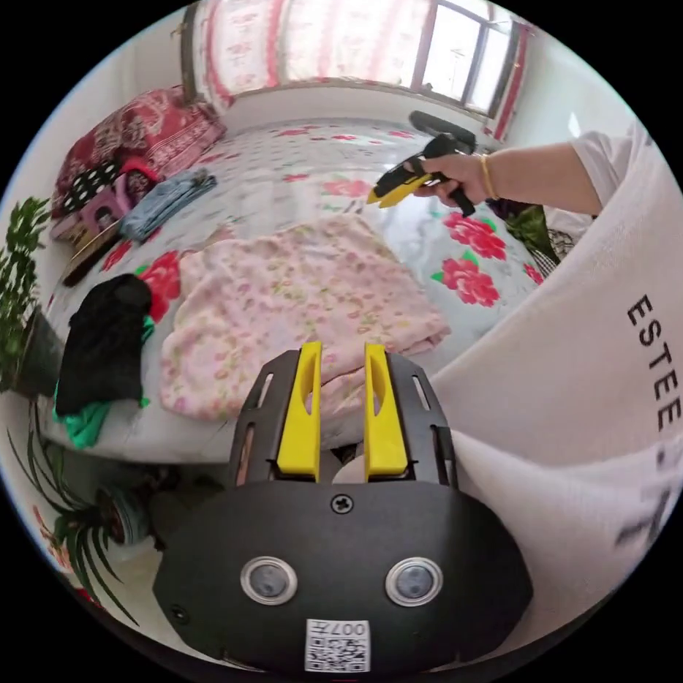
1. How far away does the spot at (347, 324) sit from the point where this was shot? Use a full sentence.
Looking through the camera, the spot at (347, 324) is about 29.3 cm away.
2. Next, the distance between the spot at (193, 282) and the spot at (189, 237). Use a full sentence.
The distance of the spot at (193, 282) from the spot at (189, 237) is about 21.6 cm.
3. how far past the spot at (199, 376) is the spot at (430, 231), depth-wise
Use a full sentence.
Seen from the camera, the spot at (430, 231) lies further off than the spot at (199, 376) by about 18.0 cm.
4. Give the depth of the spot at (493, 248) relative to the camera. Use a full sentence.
The estimated depth of the spot at (493, 248) from the camera is 41.4 cm.
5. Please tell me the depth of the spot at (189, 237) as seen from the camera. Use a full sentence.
The range from the camera to the spot at (189, 237) is 38.7 cm.
